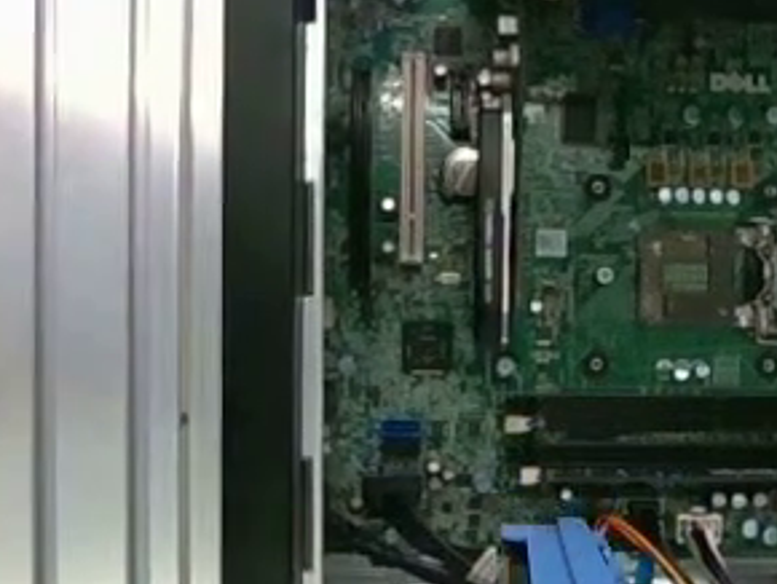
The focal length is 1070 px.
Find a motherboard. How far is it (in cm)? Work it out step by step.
Pixel: (620, 255)
Edges: (611, 507), (621, 39)
Size in the image = sqrt((621 - 611)^2 + (507 - 39)^2) = 468 px
Actual size: about 19.9 cm
Distance from the camera = focal length * actual size / size in the image = 1070 * 19.9 / 468 = 45.5 cm
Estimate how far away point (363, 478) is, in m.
0.44
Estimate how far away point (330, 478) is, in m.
0.44
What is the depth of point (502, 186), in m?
0.44
